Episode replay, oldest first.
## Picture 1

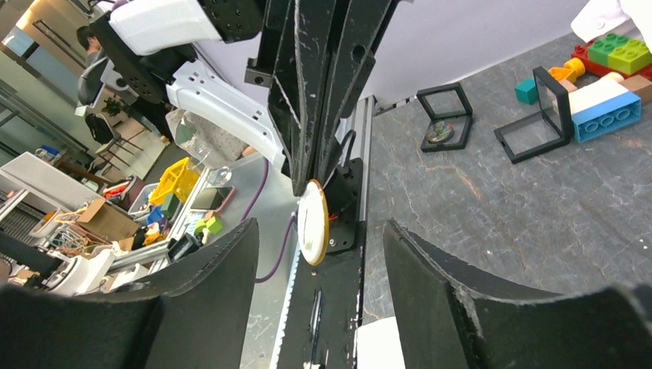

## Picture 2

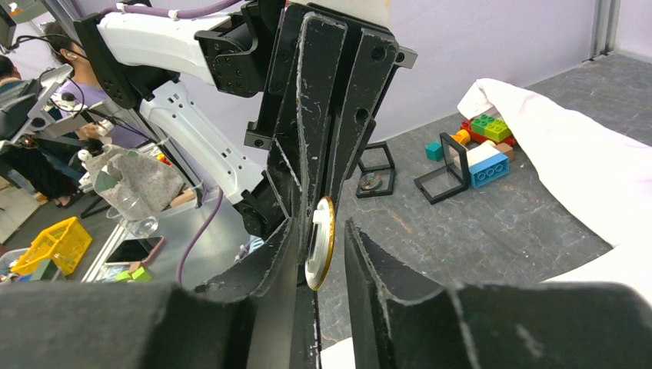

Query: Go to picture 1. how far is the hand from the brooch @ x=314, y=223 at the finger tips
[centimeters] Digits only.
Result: 1.5
